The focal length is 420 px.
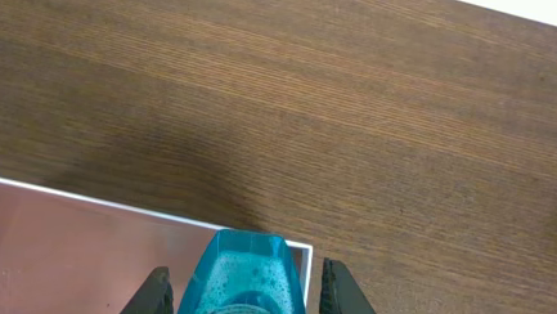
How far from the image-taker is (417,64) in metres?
0.368

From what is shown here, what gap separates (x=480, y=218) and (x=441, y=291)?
0.215 feet

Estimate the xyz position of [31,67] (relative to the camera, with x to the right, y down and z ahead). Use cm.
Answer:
(-19.3, -7.0, 30.2)

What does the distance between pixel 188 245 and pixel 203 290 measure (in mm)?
209

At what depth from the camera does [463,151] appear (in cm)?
35.5

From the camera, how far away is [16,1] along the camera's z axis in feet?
1.024

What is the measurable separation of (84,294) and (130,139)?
11.2 centimetres

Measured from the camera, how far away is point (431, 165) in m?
0.346

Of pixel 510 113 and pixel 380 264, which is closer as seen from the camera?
pixel 380 264

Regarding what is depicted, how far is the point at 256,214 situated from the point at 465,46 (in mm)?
237

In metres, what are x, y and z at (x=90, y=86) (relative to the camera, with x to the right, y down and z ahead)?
(-0.146, -0.055, 0.307)

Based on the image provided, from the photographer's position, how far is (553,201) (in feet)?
1.178

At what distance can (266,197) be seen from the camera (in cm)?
31.3

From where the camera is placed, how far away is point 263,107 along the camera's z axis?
331 millimetres

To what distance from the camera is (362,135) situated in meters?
0.341

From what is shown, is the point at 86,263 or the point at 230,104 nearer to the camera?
the point at 86,263

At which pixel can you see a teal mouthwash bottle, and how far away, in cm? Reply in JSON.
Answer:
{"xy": [242, 300], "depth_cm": 8.7}

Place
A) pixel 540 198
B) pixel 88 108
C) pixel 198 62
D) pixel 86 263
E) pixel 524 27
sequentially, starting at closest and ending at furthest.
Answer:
pixel 86 263 < pixel 88 108 < pixel 198 62 < pixel 540 198 < pixel 524 27
